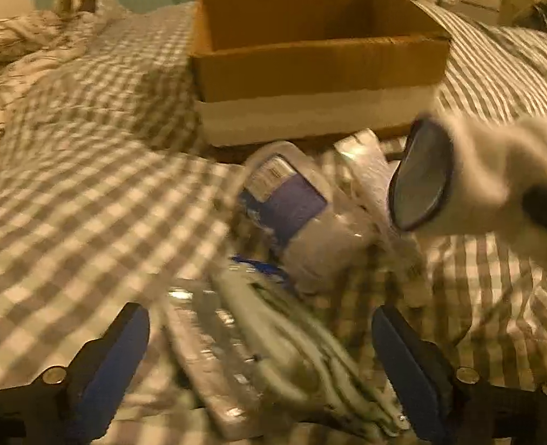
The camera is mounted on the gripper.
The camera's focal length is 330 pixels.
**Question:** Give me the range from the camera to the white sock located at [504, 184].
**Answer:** 11.8 cm

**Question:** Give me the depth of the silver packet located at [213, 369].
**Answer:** 14.2 cm

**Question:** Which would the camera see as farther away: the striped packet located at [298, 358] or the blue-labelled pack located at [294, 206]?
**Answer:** the blue-labelled pack

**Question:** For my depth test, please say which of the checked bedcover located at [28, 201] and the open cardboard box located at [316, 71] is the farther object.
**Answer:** the open cardboard box

